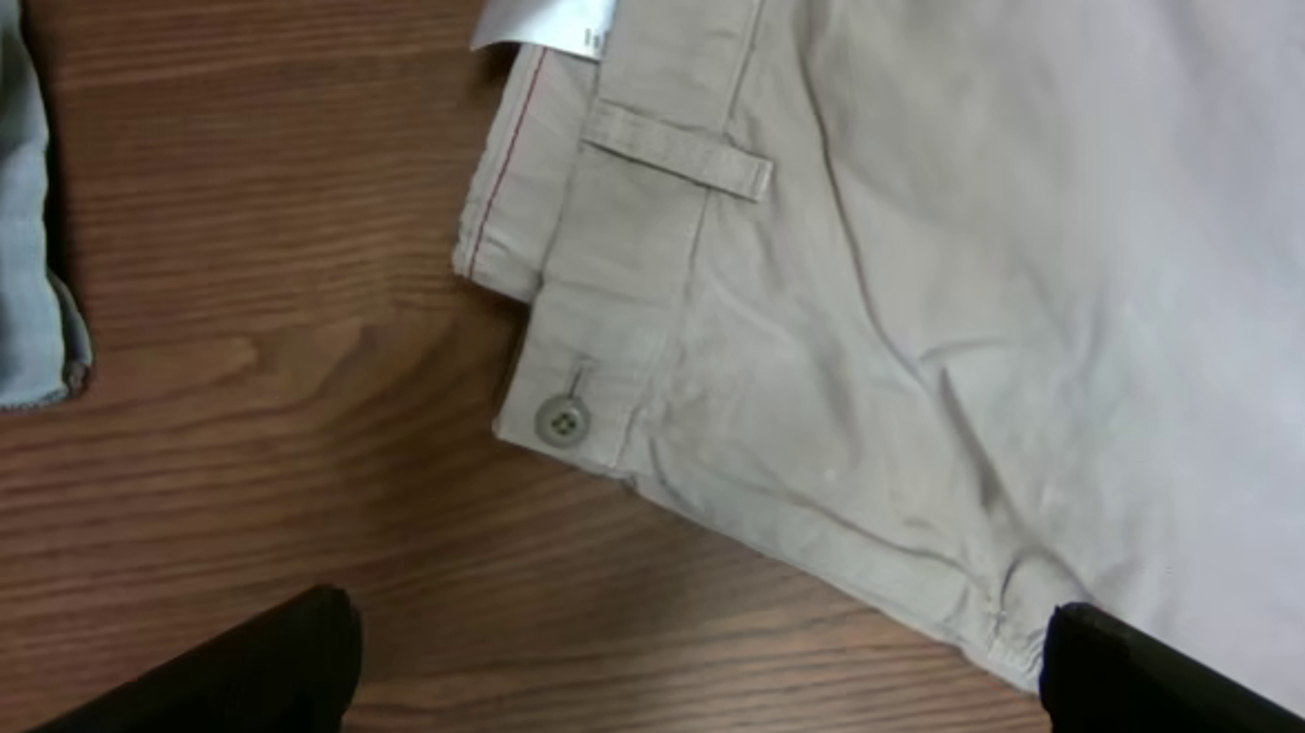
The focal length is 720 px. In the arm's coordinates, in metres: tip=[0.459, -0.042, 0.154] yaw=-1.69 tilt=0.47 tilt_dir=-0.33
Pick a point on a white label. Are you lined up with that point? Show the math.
White label: pixel (550, 9)
Spot straight below the gripper: (657, 471)
Offset right in the image ≈ -0.038 m
Offset up in the image ≈ 0.156 m
Image right, in the arm's axes = (cos(yaw), sin(yaw)) = (cos(-1.69), sin(-1.69)) = (-0.119, -0.993)
Image up, in the arm's axes = (-sin(yaw), cos(yaw)) = (0.993, -0.119)
Move = offset right * image right + offset up * image up = -0.038 * (-0.119, -0.993) + 0.156 * (0.993, -0.119) = (0.159, 0.019) m
Goal = tip + move = (0.459, -0.042) + (0.159, 0.019) = (0.618, -0.023) m
Length of the move = sqrt(0.159^2 + 0.019^2) = 0.160 m
Lined up (within 0.02 m)? 0.160 >= 0.02, so no
